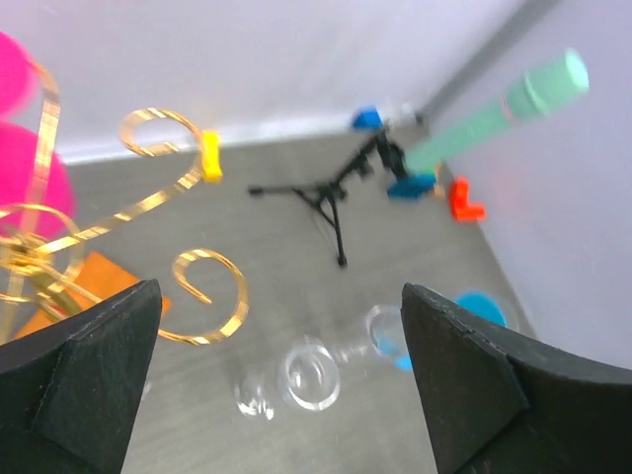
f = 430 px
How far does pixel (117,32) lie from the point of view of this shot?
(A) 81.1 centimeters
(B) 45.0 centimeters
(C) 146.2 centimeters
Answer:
(B)
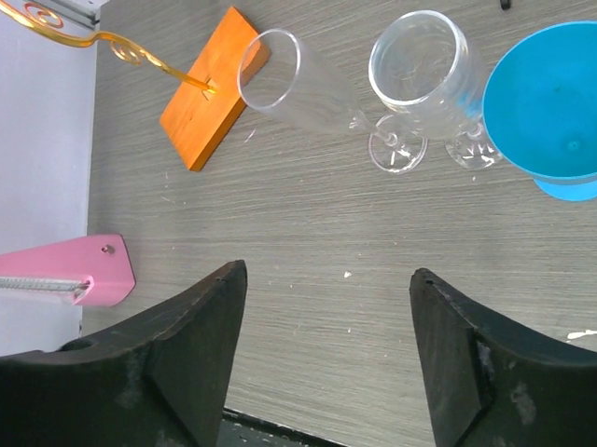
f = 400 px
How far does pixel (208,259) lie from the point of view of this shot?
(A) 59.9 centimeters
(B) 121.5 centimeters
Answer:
(A)
